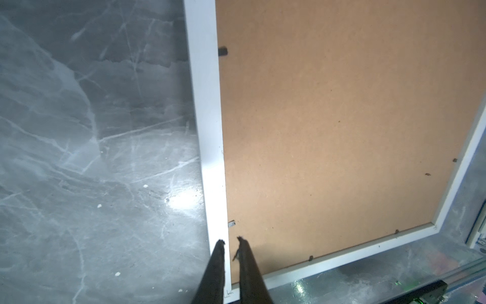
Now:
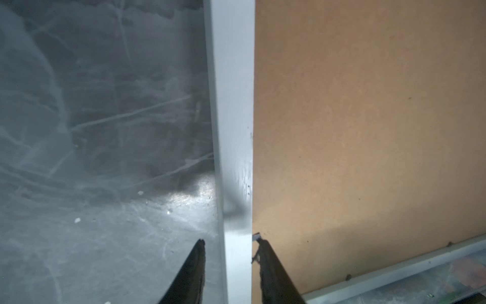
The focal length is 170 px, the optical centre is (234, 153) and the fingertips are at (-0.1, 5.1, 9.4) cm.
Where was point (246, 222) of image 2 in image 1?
[223, 211]
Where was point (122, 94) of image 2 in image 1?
[134, 116]
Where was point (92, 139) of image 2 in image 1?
[113, 147]
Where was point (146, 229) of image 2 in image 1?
[149, 214]
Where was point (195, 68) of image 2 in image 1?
[185, 98]
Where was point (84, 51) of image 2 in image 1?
[111, 90]
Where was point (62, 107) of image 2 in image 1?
[94, 126]
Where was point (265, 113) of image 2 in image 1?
[232, 136]
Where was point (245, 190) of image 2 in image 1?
[220, 188]
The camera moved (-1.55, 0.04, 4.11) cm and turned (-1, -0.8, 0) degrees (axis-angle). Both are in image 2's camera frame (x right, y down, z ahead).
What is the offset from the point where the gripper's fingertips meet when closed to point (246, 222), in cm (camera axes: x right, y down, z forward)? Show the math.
In image 1: (223, 211)
Lens distortion: small
Corrected for the turn = (223, 211) rotated by (1, 0.8, 0) degrees = (225, 208)
Parallax in x = 225 - 246 = -21 px
Pixels from centre = 225 - 234 = -9 px
Depth = (focal length * move right - pixels from centre * move ahead) / parallax = (170 * (-1.55) - (-9) * 4.11) / (-21) = (-263.5 - (-36.99)) / (-21) = -226.51 / (-21) = 10.8 cm
Right of the camera: about 0.8 cm
Down from the camera: about 4.1 cm
Offset = (right, down, depth) - fingertips = (0.8, 4.1, 10.8) - (-0.1, 5.1, 9.4) = (0.9, -1.0, 1.4) cm
Is that point where the fingertips would close? no
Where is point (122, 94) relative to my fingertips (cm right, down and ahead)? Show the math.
In image 1: (134, 116)
Lens distortion: small
Corrected for the turn = (134, 116) rotated by (1, 0.8, 0) degrees = (137, 113)
Parallax in y = 113 - 94 = 19 px
Pixels from centre = 113 - 153 = -40 px
Depth = (focal length * move down - pixels from centre * move ahead) / parallax = (170 * 0.04 - (-40) * 4.11) / 19 = (6.8 - (-164.4)) / 19 = 171.2 / 19 = 9.0 cm
Right of the camera = (x - centre x) * depth / focal length = (122 - 234) * 9.0 / 170 = -5.9 cm
Down from the camera = (y - centre y) * depth / focal length = (94 - 153) * 9.0 / 170 = -3.1 cm
Offset = (right, down, depth) - fingertips = (-5.9, -3.1, 9.0) - (-0.1, 5.1, 9.4) = (-5.8, -8.2, -0.4) cm
Is that point where the fingertips would close? no
